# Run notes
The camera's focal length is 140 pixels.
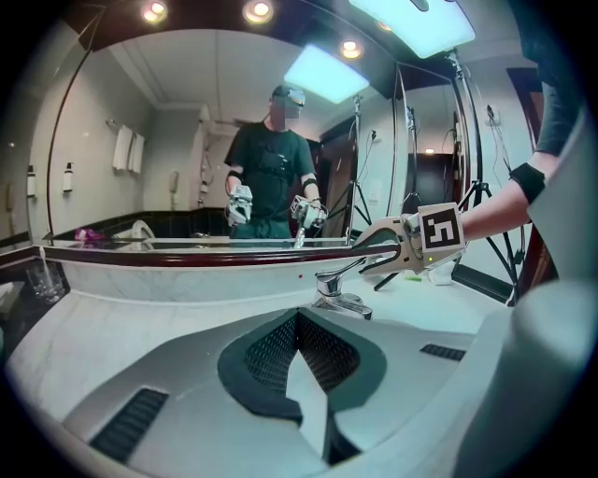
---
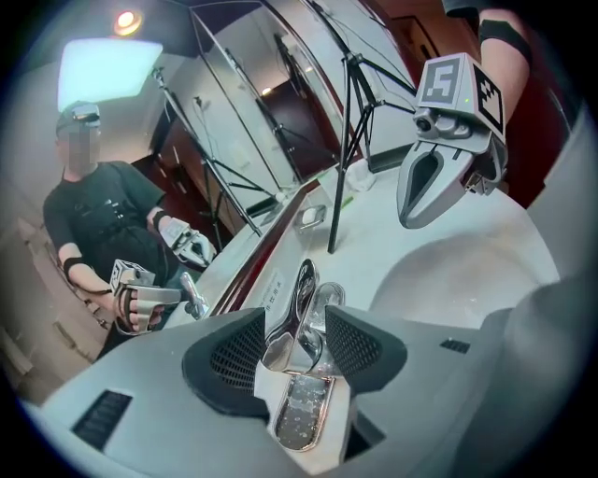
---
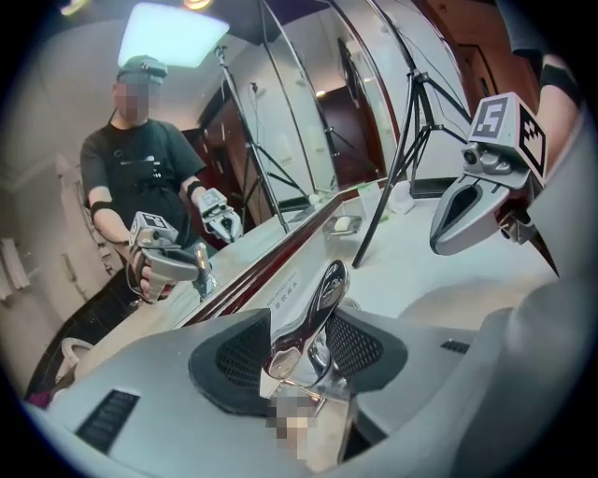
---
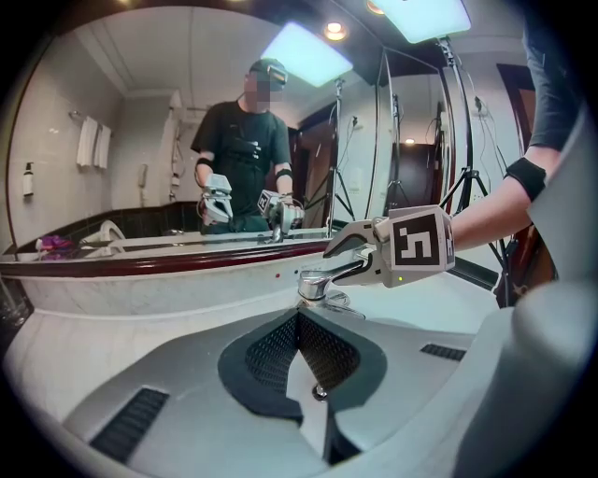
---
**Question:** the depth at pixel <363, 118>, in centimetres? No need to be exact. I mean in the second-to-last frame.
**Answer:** 53

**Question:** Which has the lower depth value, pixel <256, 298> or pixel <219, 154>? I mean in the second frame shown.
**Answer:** pixel <256, 298>

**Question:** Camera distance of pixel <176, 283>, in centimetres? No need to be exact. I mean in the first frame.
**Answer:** 25

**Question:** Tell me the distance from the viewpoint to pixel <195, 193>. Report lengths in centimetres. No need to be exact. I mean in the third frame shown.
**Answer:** 52

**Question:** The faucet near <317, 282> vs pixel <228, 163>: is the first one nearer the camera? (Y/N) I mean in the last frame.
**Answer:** Y

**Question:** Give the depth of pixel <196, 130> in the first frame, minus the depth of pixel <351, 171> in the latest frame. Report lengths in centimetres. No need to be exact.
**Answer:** 21

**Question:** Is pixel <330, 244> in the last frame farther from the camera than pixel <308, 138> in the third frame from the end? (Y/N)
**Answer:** N

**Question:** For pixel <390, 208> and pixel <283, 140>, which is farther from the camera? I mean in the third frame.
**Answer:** pixel <283, 140>

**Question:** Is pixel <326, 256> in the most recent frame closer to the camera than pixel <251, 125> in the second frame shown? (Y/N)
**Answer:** Y

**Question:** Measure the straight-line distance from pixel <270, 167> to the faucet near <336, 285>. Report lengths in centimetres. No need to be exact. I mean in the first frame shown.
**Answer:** 76

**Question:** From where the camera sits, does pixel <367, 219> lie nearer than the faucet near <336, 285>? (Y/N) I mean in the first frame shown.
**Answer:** N

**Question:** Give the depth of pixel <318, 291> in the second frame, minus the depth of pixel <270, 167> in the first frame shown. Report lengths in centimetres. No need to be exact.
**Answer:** -52

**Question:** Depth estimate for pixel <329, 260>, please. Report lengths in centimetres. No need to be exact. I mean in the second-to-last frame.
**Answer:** 37

